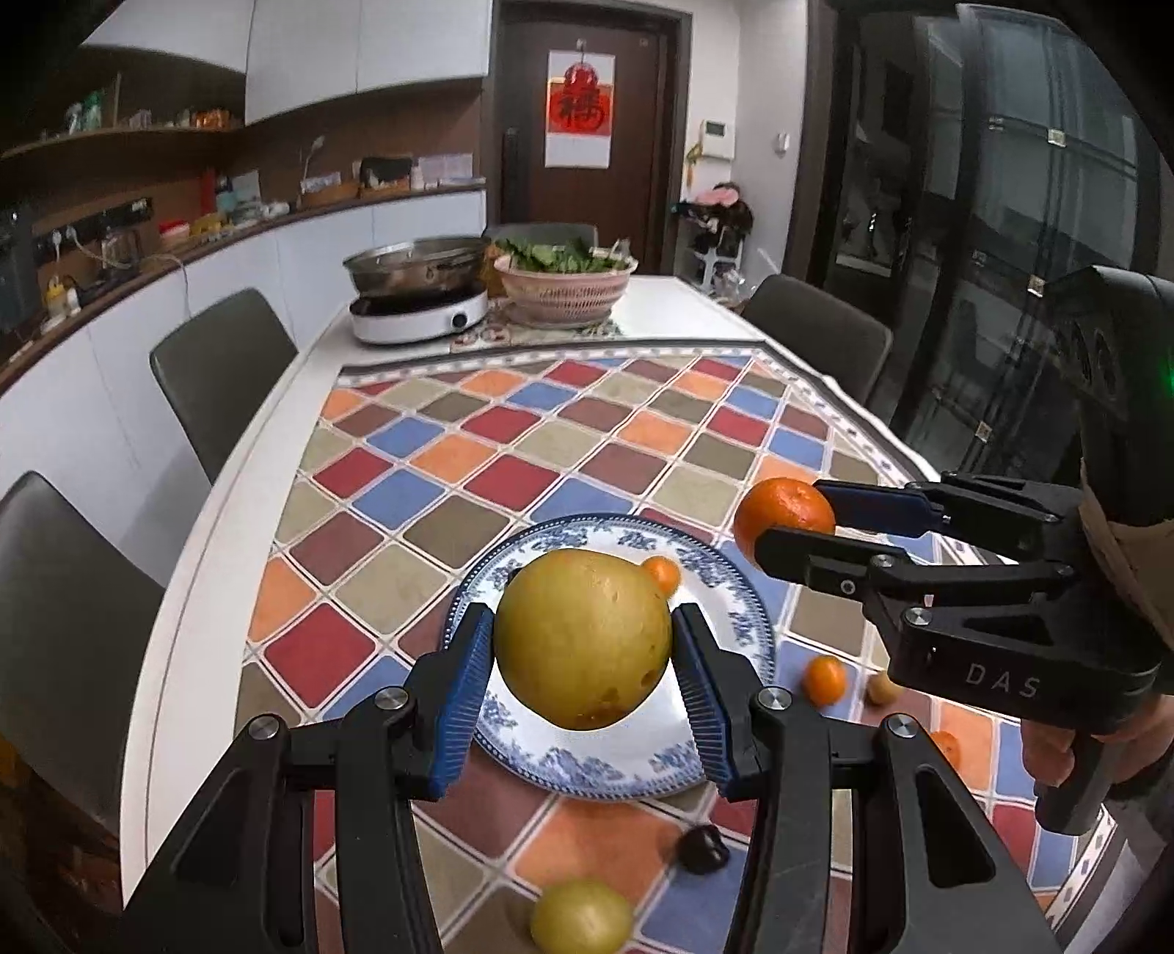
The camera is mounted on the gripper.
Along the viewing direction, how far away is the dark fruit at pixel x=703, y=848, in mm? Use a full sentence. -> In this image, the depth of the dark fruit at pixel x=703, y=848 is roughly 166 mm.
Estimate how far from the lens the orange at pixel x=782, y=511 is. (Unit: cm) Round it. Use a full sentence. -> From the viewpoint of this photo, the orange at pixel x=782, y=511 is 15 cm away.
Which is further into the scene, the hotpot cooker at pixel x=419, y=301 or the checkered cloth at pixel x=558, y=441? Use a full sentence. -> Between the hotpot cooker at pixel x=419, y=301 and the checkered cloth at pixel x=558, y=441, the object deeper in the scene is the hotpot cooker.
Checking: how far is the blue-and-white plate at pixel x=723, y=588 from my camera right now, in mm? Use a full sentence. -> In camera coordinates, the blue-and-white plate at pixel x=723, y=588 has a depth of 311 mm.
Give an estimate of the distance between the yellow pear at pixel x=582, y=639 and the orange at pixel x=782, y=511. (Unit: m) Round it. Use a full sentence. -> The vector from the yellow pear at pixel x=582, y=639 to the orange at pixel x=782, y=511 has a length of 0.09 m.
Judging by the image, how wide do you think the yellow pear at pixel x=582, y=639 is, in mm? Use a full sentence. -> The yellow pear at pixel x=582, y=639 measures 44 mm across.
